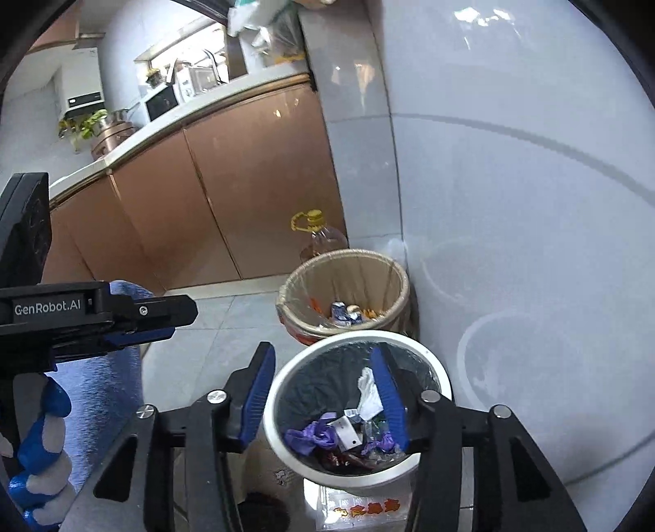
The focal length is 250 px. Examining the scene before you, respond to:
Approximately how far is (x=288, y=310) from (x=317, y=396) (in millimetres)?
181

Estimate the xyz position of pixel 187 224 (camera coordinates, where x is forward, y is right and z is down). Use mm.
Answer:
(837, -515, -228)

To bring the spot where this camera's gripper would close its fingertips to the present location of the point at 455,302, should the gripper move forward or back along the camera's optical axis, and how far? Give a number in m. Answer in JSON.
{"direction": "forward", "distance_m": 0.146}

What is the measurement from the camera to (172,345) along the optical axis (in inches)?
34.84

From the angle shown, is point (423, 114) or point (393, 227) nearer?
point (423, 114)

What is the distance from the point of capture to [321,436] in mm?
307

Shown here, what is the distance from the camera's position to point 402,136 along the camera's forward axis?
387 mm

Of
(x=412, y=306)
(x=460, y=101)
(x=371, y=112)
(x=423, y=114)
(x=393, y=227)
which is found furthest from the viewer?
(x=393, y=227)

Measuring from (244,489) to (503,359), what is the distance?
1.785 feet

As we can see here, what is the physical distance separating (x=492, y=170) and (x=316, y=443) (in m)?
0.365

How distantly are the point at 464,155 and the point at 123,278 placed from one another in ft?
3.749

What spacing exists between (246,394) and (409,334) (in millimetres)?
523

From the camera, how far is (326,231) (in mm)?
728

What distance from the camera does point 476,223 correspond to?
0.185 metres

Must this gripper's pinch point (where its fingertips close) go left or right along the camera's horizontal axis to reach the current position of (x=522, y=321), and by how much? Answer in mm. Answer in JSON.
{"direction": "right", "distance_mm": 131}

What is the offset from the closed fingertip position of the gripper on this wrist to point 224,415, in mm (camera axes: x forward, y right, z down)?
(-62, -32, 5)

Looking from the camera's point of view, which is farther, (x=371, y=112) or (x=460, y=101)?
(x=371, y=112)

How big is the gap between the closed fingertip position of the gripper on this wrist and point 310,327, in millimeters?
324

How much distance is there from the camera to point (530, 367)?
4.49 inches

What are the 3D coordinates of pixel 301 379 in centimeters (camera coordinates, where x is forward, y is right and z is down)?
(37.3, -3.4, 14.7)

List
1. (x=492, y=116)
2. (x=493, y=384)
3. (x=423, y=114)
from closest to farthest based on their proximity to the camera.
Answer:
(x=492, y=116), (x=493, y=384), (x=423, y=114)

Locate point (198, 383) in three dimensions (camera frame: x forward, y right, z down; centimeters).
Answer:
(72.1, -41.5, 32.9)

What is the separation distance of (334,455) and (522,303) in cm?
33.4

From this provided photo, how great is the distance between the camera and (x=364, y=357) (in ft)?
1.313

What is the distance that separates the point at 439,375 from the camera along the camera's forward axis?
0.935ft

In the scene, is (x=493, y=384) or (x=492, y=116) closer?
(x=492, y=116)

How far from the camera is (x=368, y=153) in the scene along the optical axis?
49.7cm
